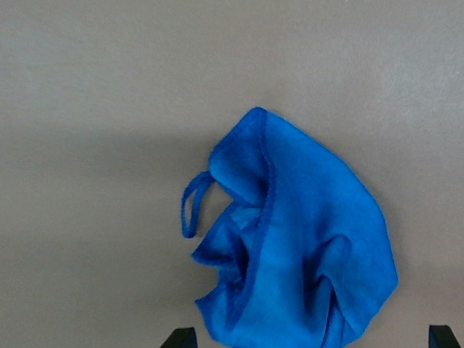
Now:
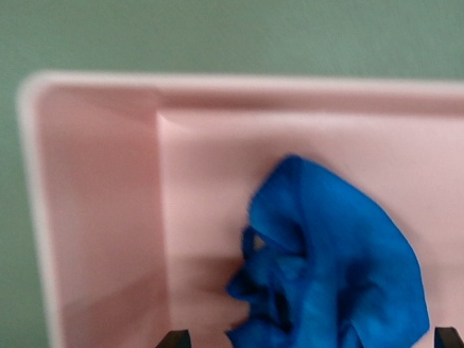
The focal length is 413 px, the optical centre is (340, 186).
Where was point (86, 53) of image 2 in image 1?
out of view
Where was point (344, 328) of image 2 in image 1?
moved
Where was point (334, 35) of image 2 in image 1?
out of view
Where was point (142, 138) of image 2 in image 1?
out of view
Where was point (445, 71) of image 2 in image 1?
out of view
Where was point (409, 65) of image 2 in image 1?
out of view
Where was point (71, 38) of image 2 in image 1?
out of view
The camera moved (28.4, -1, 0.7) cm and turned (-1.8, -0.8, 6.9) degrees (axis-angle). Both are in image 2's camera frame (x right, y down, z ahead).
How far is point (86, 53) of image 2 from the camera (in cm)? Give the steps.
In image 1: out of view, so can't triangulate
Depth by eye ≈ 25.1 cm
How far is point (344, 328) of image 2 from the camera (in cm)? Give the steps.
In image 1: it moved, so can't triangulate
Depth by eye ≈ 24.1 cm
